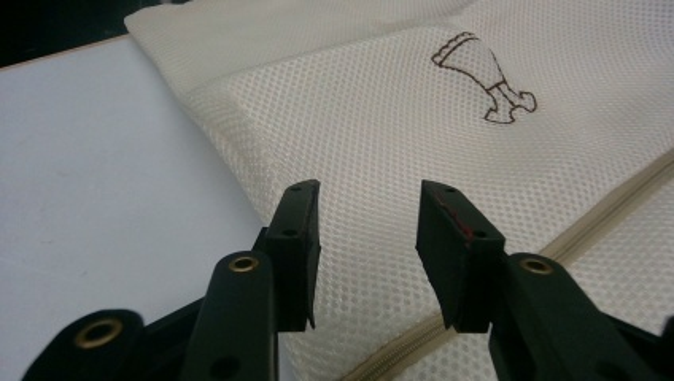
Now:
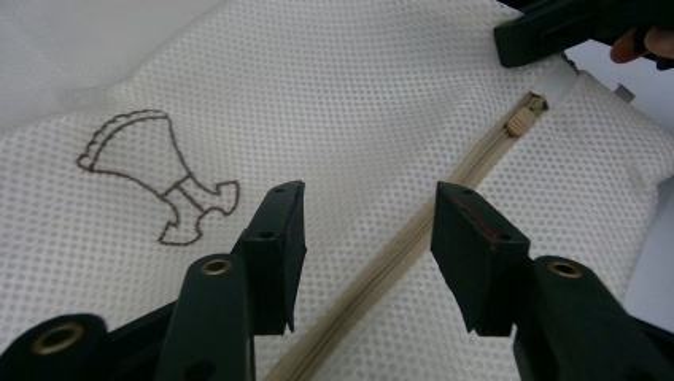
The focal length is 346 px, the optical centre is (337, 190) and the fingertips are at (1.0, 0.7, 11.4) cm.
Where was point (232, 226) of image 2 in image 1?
[536, 119]
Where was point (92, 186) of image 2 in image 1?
[441, 75]
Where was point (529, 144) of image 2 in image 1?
out of view
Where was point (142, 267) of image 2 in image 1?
[473, 130]
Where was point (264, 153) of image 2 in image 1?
[555, 75]
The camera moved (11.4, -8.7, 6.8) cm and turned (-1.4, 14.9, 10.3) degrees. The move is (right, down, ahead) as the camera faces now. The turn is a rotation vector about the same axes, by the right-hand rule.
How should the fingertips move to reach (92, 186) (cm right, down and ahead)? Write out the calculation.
Match in image 1: (441, 75)
Lens distortion: small
With the camera's turn undone = (441, 75) rotated by (1.4, -14.9, -10.3) degrees = (327, 61)
Disparity in x = 327 - 92 = 235 px
Pixels from centre = 327 - 337 = -10 px
Depth = (focal length * move right - pixels from centre * move ahead) / disparity = (346 * 11.4 - (-10) * 6.8) / 235 = (3944.4 - (-68)) / 235 = 4012.4 / 235 = 17.1 cm
Right of the camera = (x - centre x) * depth / focal length = (92 - 337) * 17.1 / 346 = -12.1 cm
Down from the camera = (y - centre y) * depth / focal length = (186 - 190) * 17.1 / 346 = -0.2 cm
Offset = (right, down, depth) - fingertips = (-12.1, -0.2, 17.1) - (1.0, 0.7, 11.4) = (-13.1, -0.9, 5.7) cm
Is that point where the fingertips would close? no
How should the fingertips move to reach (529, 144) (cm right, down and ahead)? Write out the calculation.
Match in image 1: out of view, so can't triangulate
Estimated depth: about 18.0 cm
Right of the camera = (x - centre x) * depth / focal length = (529 - 337) * 18.0 / 346 = 10.0 cm
Down from the camera = (y - centre y) * depth / focal length = (144 - 190) * 18.0 / 346 = -2.4 cm
Offset = (right, down, depth) - fingertips = (10.0, -2.4, 18.0) - (1.0, 0.7, 11.4) = (9.0, -3.1, 6.6) cm
Is that point where the fingertips would close? no
